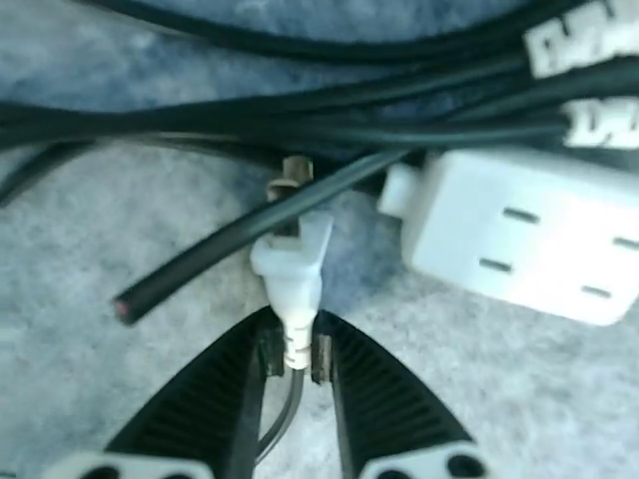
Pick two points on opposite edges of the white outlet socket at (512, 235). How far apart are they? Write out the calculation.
Actual size: about 3.3 cm
Edges: (497, 299), (532, 150)
Size in pixels = sqrt((532 - 497)^2 + (299 - 150)^2) = 153 px
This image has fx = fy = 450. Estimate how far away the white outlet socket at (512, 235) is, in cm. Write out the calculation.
Distance = focal length * actual size / size in pixels = 450 * 3.3 / 153 = 9.7 cm
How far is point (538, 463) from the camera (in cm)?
15.5
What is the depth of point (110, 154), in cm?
11.0
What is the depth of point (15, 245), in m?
0.122
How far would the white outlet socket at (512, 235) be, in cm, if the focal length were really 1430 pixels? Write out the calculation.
Distance = focal length * actual size / size in pixels = 1430 * 3.3 / 153 = 30.8 cm
